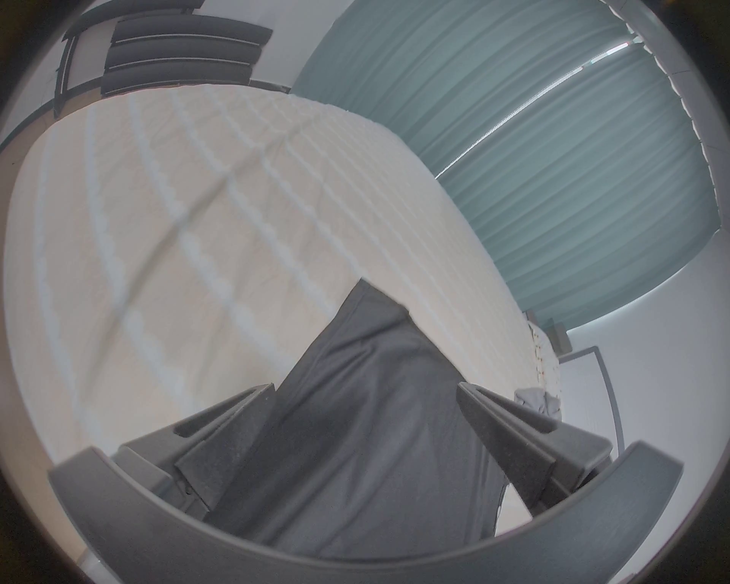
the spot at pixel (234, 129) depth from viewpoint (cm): 22
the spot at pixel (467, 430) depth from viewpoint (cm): 27
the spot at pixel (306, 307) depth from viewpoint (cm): 20
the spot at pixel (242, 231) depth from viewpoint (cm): 18
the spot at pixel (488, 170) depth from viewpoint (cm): 107
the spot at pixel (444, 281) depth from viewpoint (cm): 43
